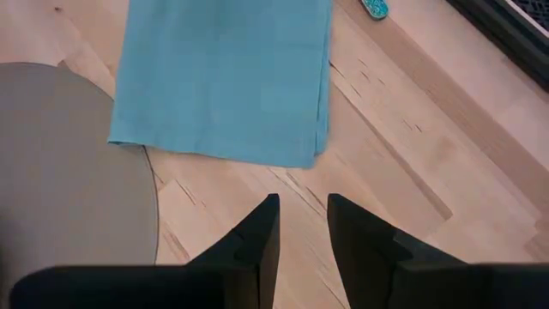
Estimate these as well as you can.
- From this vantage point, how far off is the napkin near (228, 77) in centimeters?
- 29.3 cm.
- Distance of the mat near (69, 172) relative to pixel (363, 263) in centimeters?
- 33.6 cm.
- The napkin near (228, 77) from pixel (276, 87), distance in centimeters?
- 5.3 cm.
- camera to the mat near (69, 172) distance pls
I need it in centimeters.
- 29.9 cm.
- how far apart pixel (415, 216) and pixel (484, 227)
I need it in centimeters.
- 5.9 cm.
